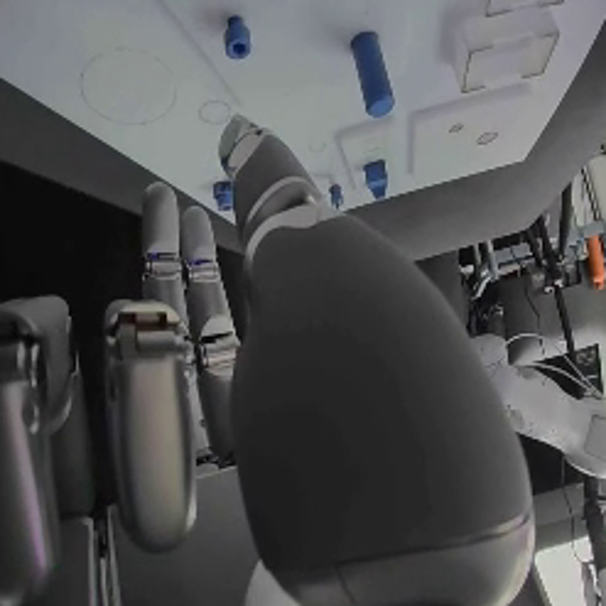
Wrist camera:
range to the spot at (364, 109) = 23.7 cm
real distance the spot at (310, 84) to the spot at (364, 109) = 5.7 cm
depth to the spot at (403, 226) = 54.3 cm
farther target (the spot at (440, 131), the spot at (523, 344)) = The spot at (523, 344)
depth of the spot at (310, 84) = 20.0 cm
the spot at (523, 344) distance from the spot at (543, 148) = 131.5 cm
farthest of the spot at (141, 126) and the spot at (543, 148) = The spot at (543, 148)
